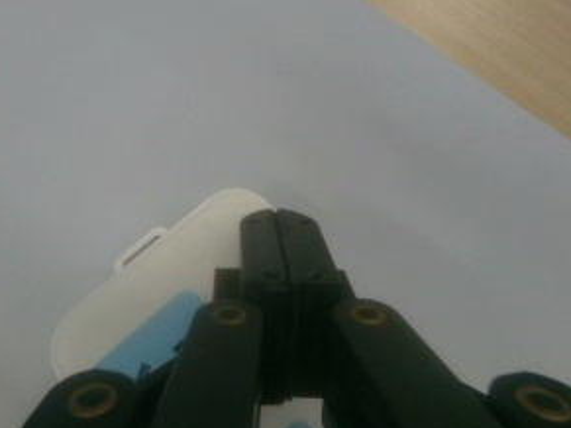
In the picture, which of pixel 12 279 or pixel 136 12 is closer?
pixel 12 279

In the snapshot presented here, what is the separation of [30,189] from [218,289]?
89 mm

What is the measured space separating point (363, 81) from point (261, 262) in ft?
0.356

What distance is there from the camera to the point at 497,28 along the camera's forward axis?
0.217 meters

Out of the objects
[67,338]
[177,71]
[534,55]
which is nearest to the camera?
[67,338]

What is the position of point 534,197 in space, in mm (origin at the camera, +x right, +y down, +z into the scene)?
(92, -6, 169)

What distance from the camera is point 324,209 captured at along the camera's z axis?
0.506 feet

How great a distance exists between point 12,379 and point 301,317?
4.03 inches

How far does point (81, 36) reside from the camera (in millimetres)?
155

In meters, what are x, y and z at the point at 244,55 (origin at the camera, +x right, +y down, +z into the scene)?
(-0.016, -0.061, 0.164)

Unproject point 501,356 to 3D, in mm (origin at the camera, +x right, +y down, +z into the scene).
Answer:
(72, 48, 152)

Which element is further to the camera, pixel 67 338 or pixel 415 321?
pixel 415 321

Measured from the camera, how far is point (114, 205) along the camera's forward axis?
14.2 centimetres

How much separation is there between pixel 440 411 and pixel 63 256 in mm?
123

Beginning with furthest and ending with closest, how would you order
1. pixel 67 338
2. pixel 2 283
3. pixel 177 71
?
pixel 177 71, pixel 2 283, pixel 67 338

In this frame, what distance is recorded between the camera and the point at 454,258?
0.517 ft

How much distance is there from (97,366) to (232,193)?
0.057 meters

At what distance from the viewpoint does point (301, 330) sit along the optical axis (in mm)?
81

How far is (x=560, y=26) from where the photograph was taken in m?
0.222

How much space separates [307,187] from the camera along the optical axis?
0.155 m

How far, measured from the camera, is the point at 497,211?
0.542 ft

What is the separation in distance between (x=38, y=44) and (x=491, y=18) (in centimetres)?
20.5
